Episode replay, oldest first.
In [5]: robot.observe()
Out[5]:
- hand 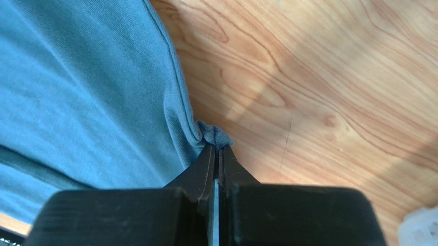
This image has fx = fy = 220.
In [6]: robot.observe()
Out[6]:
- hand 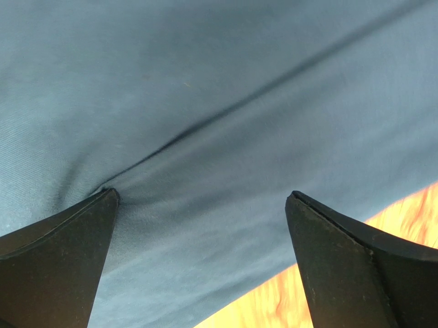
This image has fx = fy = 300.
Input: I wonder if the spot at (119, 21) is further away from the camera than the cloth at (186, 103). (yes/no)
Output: No.
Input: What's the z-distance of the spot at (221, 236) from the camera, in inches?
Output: About 7.2in.
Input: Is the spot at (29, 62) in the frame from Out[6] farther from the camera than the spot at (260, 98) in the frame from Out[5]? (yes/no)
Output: No.
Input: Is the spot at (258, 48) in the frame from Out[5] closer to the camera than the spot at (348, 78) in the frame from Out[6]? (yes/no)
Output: Yes.
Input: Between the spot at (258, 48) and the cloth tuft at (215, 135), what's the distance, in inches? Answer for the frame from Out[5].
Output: About 2.3in.
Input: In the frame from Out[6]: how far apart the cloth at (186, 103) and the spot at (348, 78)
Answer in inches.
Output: About 3.3in.
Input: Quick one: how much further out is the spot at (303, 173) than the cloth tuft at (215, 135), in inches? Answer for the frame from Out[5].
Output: About 0.9in.
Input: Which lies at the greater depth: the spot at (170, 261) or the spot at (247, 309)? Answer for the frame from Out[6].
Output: The spot at (247, 309).
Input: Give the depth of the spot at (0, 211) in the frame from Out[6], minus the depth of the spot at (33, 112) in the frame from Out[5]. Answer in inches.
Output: -1.3in.
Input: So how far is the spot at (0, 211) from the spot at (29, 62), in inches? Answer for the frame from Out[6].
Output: About 3.0in.
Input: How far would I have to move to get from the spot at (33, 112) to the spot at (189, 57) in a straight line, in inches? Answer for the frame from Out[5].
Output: About 5.3in.
